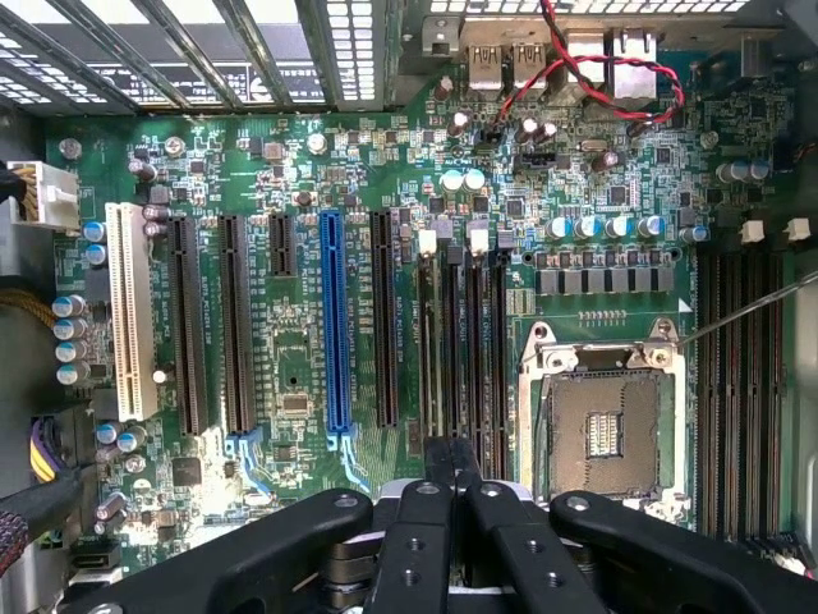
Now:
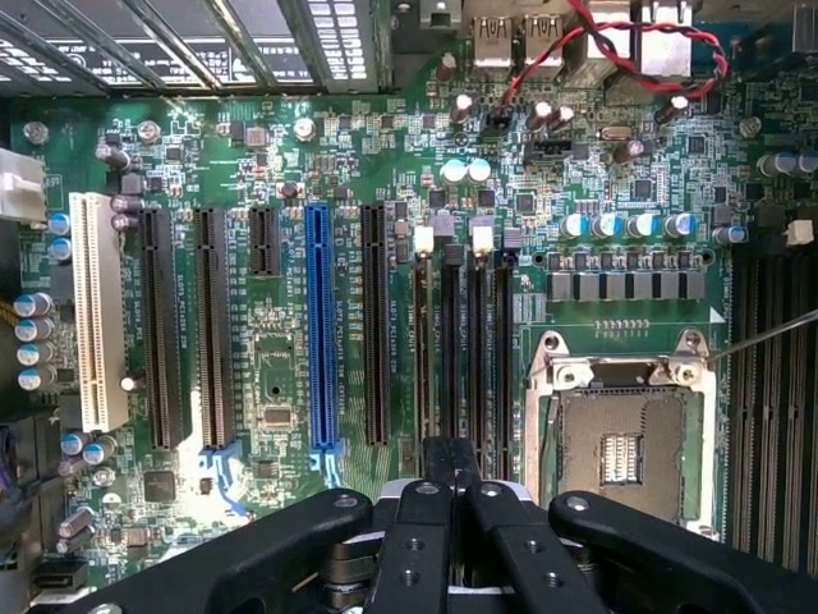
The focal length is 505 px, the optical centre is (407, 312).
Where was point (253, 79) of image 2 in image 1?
[271, 99]
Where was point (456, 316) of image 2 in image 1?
[456, 310]
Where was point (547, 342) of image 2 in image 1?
[537, 331]
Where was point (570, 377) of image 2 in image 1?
[558, 363]
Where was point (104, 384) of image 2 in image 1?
[138, 377]
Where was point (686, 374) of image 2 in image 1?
[659, 357]
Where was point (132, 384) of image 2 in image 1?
[163, 377]
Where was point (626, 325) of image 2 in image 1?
[606, 315]
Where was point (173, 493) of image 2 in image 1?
[199, 477]
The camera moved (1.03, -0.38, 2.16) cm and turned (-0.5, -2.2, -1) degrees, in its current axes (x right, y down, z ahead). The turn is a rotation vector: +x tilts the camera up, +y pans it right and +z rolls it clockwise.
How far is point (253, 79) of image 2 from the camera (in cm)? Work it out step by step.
Match in image 1: (271, 99)
Lens distortion: small
Corrected for the turn = (271, 99) rotated by (0.5, 2.2, 1) degrees = (295, 94)
Disparity in x = 295 − 253 = 42 px
Pixels from centre = 295 − 407 = -112 px
Depth = (focal length × move right − pixels from centre × move ahead) ÷ disparity = (505 × 1.03 − (-112) × 2.16) ÷ 42 = (520.15 − (-241.92)) ÷ 42 = 762.07 ÷ 42 = 18.1 cm
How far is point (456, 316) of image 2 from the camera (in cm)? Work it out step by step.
Match in image 1: (456, 310)
Lens distortion: small
Corrected for the turn = (456, 310) rotated by (0.5, 2.2, 1) degrees = (476, 307)
Disparity in x = 476 − 456 = 20 px
Pixels from centre = 476 − 407 = 69 px
Depth = (focal length × move right − pixels from centre × move ahead) ÷ disparity = (505 × 1.03 − 69 × 2.16) ÷ 20 = (520.15 − 149.04) ÷ 20 = 371.11 ÷ 20 = 18.6 cm
